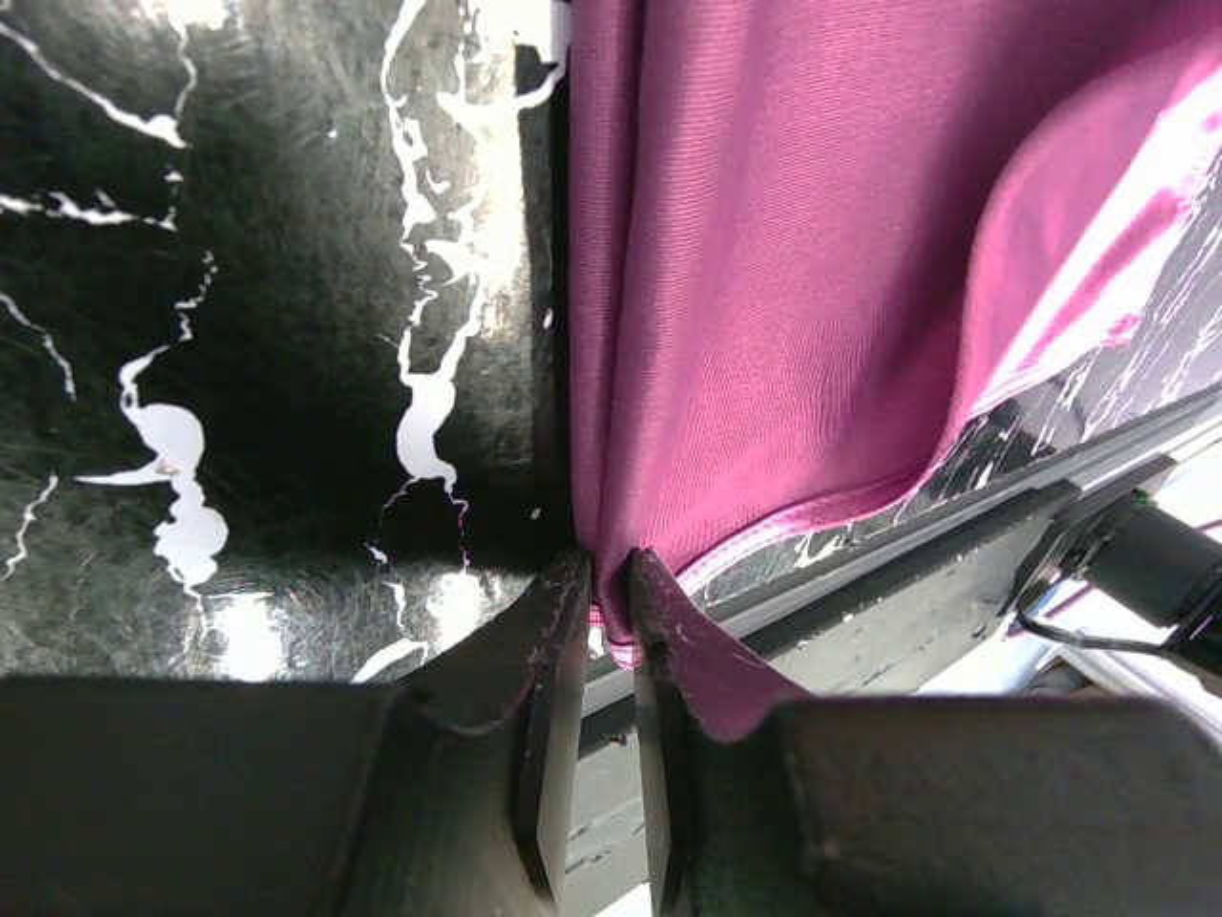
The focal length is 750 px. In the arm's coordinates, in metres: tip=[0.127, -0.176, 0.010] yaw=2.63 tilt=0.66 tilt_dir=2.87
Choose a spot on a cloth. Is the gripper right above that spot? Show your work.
Cloth: at (863, 218)
Going straight down, the gripper lands at: (604, 562)
Error right in the image ≈ 0.065 m
Error up in the image ≈ 0.055 m
Image right, in the arm's axes = (cos(yaw), sin(yaw)) = (cos(2.63), sin(2.63)) = (-0.872, 0.490)
Image up, in the arm's axes = (-sin(yaw), cos(yaw)) = (-0.490, -0.872)
Move = error right · image right + error up · image up = 0.065 · (-0.872, 0.490) + 0.055 · (-0.490, -0.872) = (-0.084, -0.016) m
Target = tip + move = (0.127, -0.176) + (-0.084, -0.016) = (0.043, -0.192) m
Distance to move = √((-0.084)² + (-0.016)²) = 0.086 m
Lined up (within 0.02 m)? 0.086 ≥ 0.02, so no
